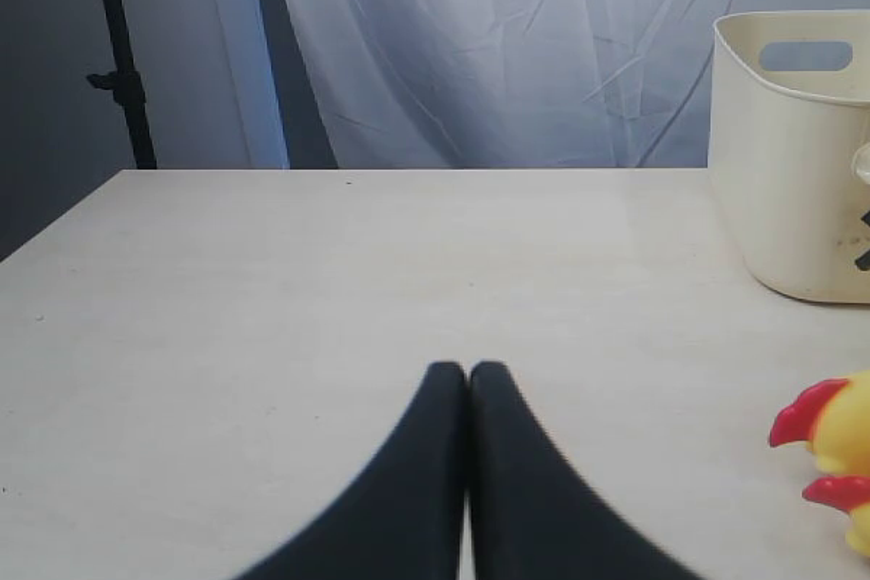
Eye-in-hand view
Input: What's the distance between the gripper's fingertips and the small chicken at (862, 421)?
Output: approximately 27.4 cm
